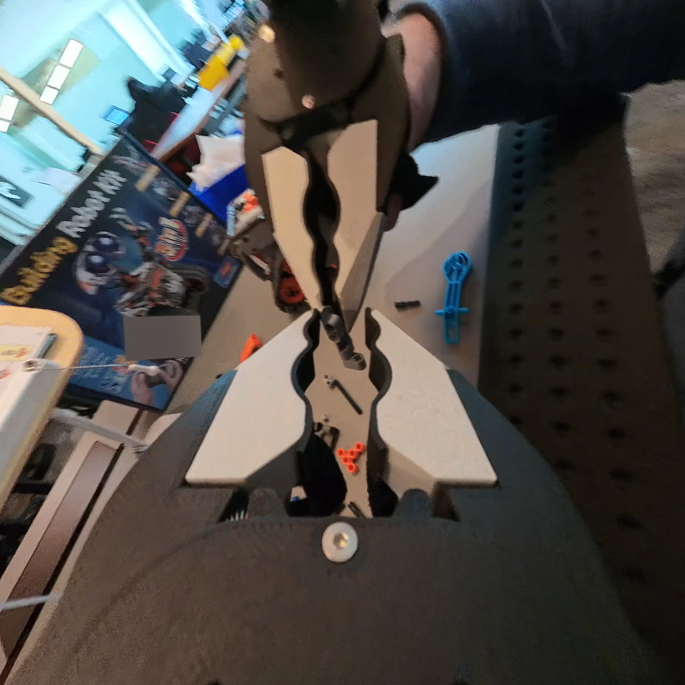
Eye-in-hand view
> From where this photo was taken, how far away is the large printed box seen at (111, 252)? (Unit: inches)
roughly 14.8 in
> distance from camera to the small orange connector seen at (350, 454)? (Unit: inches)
roughly 9.7 in
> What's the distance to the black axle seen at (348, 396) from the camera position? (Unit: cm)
roughly 27.6 cm
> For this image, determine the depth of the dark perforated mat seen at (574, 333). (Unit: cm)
roughly 19.0 cm
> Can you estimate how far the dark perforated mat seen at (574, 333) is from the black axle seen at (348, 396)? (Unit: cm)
roughly 18.0 cm
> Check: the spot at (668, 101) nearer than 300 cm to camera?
yes
